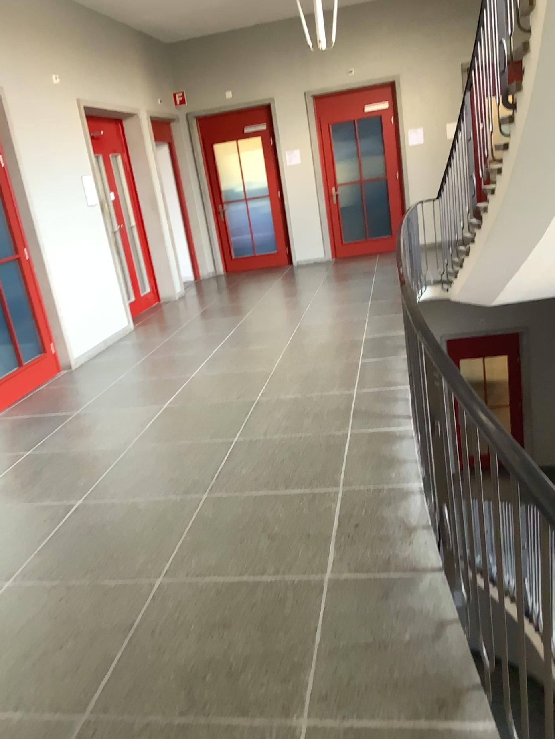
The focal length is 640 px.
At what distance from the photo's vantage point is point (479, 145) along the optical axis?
180 inches

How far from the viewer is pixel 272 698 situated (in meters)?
1.93

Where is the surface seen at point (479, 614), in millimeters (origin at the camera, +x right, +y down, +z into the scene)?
(586, 713, 1854)

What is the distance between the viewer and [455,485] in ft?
6.15

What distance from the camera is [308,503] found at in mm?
3016

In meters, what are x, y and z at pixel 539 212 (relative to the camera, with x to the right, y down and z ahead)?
(1.81, -1.09, 4.43)

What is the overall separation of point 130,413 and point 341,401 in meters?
1.51

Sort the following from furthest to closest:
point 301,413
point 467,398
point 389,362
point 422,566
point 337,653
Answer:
point 389,362, point 301,413, point 422,566, point 337,653, point 467,398

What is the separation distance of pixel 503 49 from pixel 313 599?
3.56 meters

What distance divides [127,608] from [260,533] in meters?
0.65

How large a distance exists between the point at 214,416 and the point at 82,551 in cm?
154

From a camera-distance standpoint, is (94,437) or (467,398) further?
(94,437)

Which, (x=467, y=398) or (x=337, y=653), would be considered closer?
(x=467, y=398)

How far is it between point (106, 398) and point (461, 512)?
3.63 metres

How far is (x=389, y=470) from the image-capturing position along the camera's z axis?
323cm

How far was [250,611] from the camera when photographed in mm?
2331

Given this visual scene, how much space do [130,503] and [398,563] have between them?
4.76ft

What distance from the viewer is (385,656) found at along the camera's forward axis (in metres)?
2.03

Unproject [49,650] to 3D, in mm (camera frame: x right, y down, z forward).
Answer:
(-810, 1000, 2279)

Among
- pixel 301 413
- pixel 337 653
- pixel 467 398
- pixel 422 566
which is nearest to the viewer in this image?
pixel 467 398

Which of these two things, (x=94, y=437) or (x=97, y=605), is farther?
(x=94, y=437)

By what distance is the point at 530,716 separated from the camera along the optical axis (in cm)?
137

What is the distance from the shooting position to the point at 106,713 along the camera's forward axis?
1.98 m
